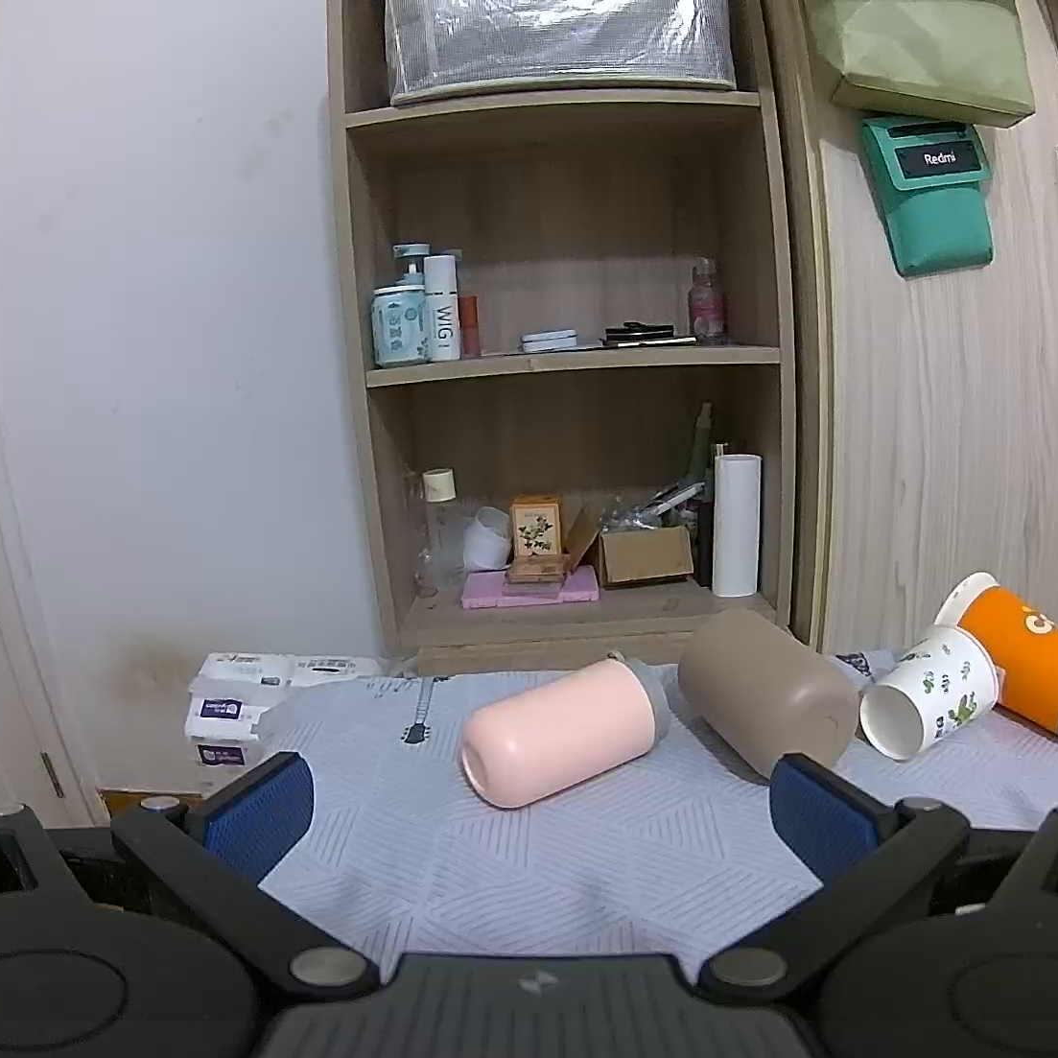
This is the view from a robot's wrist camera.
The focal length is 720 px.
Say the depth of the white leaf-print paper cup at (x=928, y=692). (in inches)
It's about 15.5 inches away.
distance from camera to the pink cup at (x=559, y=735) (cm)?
It's 39.6 centimeters away.
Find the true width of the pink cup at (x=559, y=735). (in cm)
6.2 centimeters or so.
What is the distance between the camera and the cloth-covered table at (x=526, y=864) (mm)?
Its depth is about 358 millimeters.
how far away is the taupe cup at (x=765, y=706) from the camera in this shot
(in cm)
Depth: 39.1 centimeters.
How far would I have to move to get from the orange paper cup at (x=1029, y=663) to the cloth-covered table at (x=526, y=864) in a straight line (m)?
~0.365 meters
